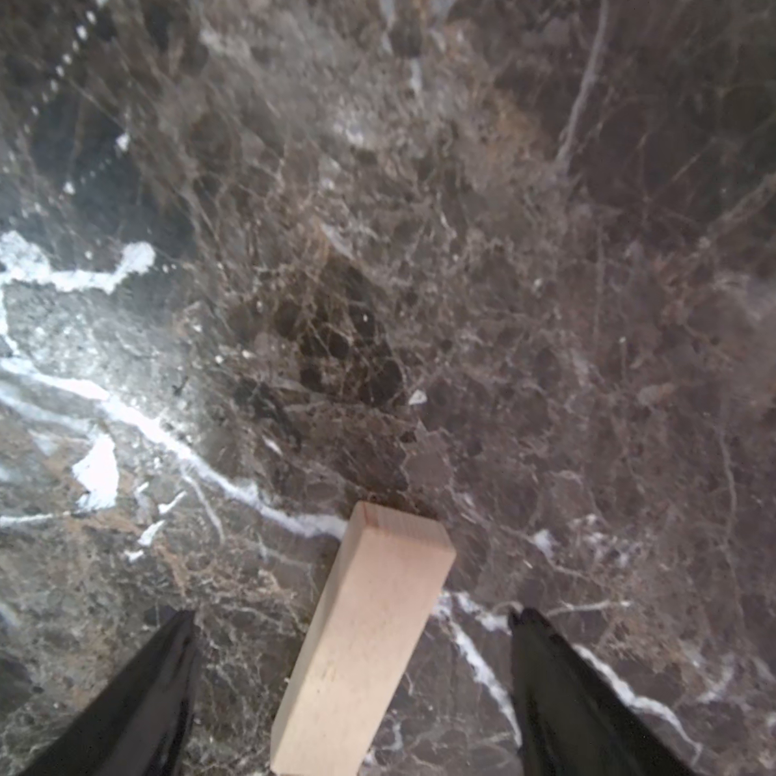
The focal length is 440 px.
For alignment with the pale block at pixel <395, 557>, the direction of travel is right.
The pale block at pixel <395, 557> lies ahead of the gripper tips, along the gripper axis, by 0.027 m.
